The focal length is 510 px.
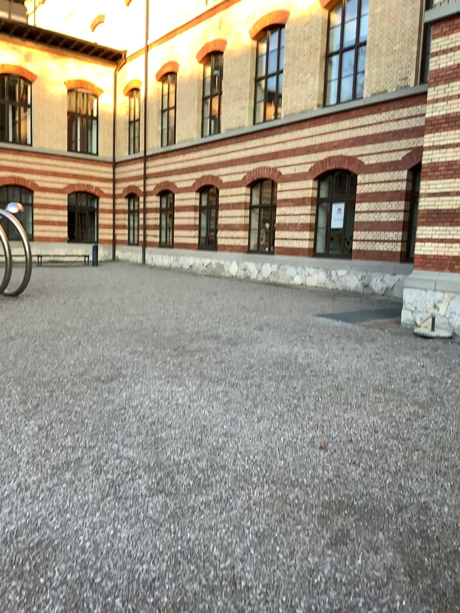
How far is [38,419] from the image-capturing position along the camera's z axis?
4047mm

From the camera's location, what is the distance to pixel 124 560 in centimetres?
243

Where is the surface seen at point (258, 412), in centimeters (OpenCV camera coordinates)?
(25, 96, 436)

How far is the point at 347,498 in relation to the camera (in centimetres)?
304

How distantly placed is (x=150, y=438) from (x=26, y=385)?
5.09 ft

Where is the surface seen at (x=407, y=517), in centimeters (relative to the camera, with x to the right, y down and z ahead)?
(100, 122, 284)

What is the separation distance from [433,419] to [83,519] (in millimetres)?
2901

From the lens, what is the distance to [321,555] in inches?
98.2

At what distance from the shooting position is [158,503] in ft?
9.66

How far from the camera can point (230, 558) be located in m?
2.47

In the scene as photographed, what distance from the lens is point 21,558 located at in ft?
7.96

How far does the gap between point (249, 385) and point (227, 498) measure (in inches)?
76.0

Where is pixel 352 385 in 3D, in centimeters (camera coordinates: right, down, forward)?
(119, 83, 490)

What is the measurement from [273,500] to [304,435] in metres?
1.00

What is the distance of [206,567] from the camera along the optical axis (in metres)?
2.40

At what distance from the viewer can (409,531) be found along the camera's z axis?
2703mm

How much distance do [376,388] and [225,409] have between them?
4.94 ft
